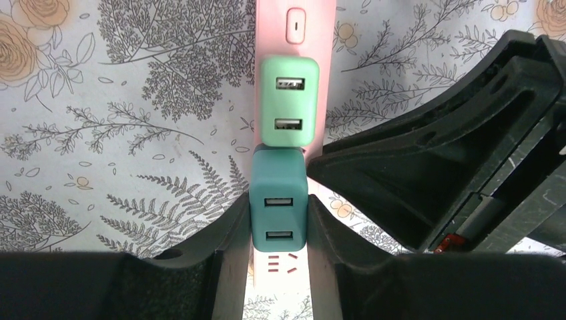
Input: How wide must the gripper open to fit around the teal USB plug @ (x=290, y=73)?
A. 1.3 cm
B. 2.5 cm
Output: B. 2.5 cm
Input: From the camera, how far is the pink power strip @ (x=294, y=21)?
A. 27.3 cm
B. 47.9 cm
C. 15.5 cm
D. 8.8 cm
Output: C. 15.5 cm
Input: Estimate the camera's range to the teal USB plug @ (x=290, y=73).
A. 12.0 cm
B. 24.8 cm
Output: A. 12.0 cm
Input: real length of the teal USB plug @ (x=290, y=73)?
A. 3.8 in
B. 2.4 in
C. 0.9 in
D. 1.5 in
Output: D. 1.5 in
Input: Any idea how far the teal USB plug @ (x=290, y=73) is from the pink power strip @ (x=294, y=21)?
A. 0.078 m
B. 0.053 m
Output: B. 0.053 m
